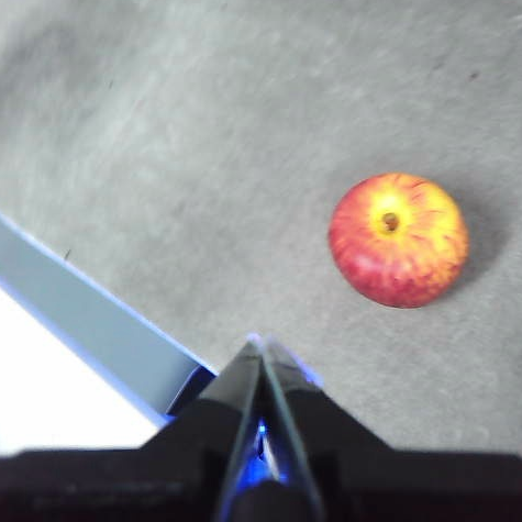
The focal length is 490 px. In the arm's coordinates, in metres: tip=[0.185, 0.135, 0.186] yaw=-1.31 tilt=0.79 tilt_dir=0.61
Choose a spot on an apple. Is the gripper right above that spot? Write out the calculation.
Apple: pixel (399, 235)
Spot straight below the gripper: (359, 404)
Error right in the image ≈ 0.035 m
Error up in the image ≈ 0.077 m
Image right, in the arm's axes = (cos(yaw), sin(yaw)) = (cos(-1.31), sin(-1.31)) = (0.258, -0.966)
Image up, in the arm's axes = (-sin(yaw), cos(yaw)) = (0.966, 0.258)
Move = error right × image right + error up × image up = 0.035 × (0.258, -0.966) + 0.077 × (0.966, 0.258) = (0.083, -0.014) m
Goal = tip + move = (0.185, 0.135) + (0.083, -0.014) = (0.268, 0.121) m
Distance to move = √(0.083² + (-0.014)²) = 0.084 m
Lined up (within 0.02 m)? 0.084 ≥ 0.02, so no
